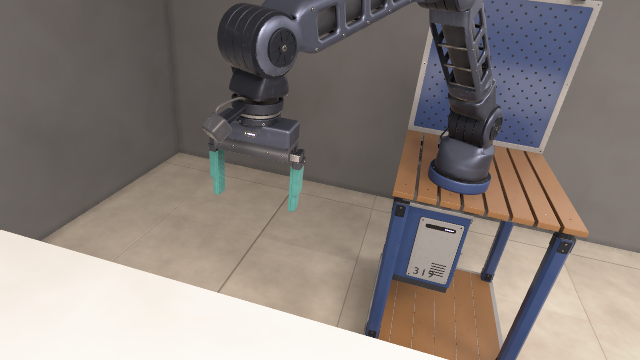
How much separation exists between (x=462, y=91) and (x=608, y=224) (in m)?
2.164

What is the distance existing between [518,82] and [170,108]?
94.63 inches

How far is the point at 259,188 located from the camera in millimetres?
2816

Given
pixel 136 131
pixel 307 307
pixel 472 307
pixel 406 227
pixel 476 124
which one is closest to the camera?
pixel 476 124

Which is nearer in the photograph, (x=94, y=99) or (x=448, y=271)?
(x=448, y=271)

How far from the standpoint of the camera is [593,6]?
4.464ft

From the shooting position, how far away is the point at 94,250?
207.2 cm

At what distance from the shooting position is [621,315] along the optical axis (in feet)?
6.641

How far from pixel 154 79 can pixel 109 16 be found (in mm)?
547

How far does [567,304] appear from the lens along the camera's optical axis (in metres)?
2.058

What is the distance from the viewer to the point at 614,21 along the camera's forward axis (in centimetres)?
206.1

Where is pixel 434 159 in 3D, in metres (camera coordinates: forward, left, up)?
(1.356, -0.398, 0.071)

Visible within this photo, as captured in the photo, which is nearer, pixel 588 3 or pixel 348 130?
pixel 588 3

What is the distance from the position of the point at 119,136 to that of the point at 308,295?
5.264 ft

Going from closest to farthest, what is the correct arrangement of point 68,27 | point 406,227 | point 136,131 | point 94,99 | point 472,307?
point 406,227
point 472,307
point 68,27
point 94,99
point 136,131

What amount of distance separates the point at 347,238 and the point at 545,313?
110.6 cm

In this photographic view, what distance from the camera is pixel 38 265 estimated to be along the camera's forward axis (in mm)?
924

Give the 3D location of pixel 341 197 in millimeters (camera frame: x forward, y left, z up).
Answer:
(2816, -155, -127)

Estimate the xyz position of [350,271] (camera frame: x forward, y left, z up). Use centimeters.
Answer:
(212.2, -16.6, -49.8)

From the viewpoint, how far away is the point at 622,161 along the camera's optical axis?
2.343 m

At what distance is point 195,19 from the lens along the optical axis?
8.781ft

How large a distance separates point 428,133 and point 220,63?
5.596 feet

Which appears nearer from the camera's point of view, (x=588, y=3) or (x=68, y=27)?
(x=588, y=3)
